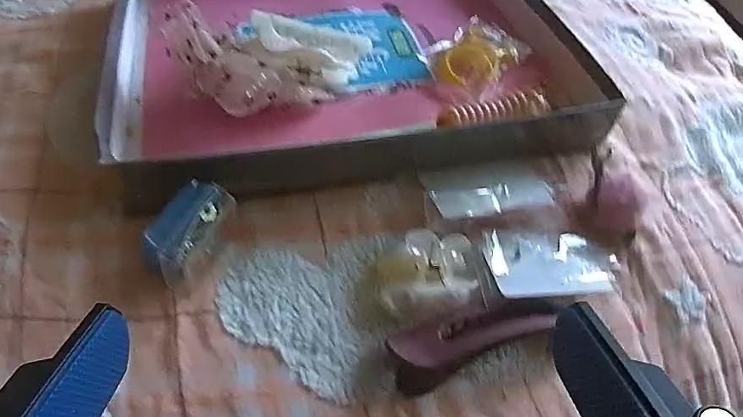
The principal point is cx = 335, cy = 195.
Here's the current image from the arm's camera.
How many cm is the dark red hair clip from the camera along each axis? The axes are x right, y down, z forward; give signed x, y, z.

5.5, 7.4, 20.7

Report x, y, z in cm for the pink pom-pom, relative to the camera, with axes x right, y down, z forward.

15.6, 1.6, 25.9

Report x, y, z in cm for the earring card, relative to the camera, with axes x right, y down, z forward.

10.8, 5.0, 24.4

